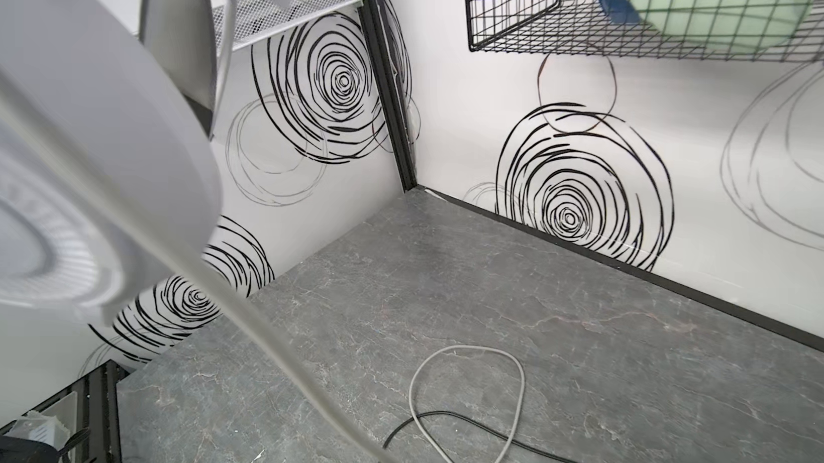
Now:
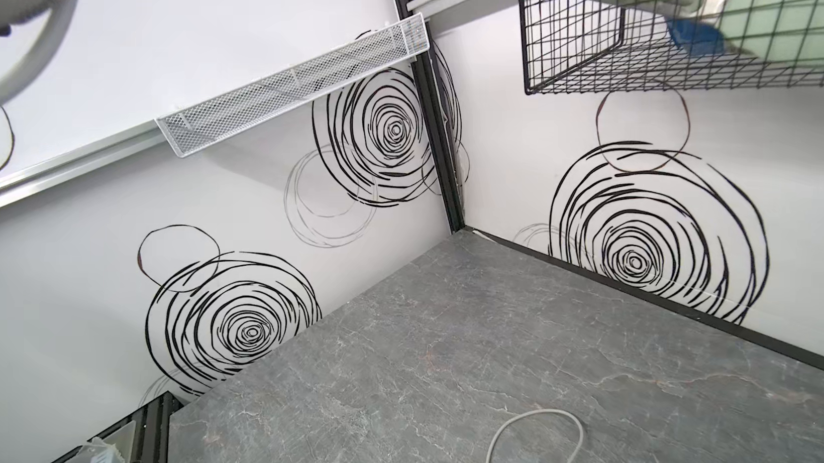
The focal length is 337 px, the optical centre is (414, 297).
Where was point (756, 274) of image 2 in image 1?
[664, 227]
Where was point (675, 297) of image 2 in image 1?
[601, 249]
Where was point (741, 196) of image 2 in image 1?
[655, 157]
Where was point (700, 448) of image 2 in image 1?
[611, 372]
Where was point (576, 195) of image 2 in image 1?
[520, 154]
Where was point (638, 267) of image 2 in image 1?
[572, 223]
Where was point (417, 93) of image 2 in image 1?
[365, 42]
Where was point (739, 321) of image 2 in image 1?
[650, 268]
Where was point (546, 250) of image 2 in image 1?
[493, 208]
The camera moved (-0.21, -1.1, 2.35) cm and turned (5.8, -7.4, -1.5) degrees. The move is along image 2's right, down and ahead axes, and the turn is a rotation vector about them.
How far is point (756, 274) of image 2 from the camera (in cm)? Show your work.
Same point in image 1: (664, 227)
Lens distortion: small
Without the rotation = (664, 227) rotated by (-5.8, 7.4, 1.5) degrees = (736, 264)
Disparity in x = 736 − 756 = -20 px
Pixels from centre = 736 − 414 = 322 px
Depth = (focal length × move right − pixels from centre × move ahead) ÷ disparity = (337 × (-0.21) − 322 × 2.35) ÷ (-20) = (-70.77 − 756.7) ÷ (-20) = -827.47 ÷ (-20) = 41.4 cm
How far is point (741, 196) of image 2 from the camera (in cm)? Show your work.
Same point in image 1: (655, 157)
Lens distortion: small, but non-square pixels can throw off triangulation
Depth by eye ≈ 39.0 cm
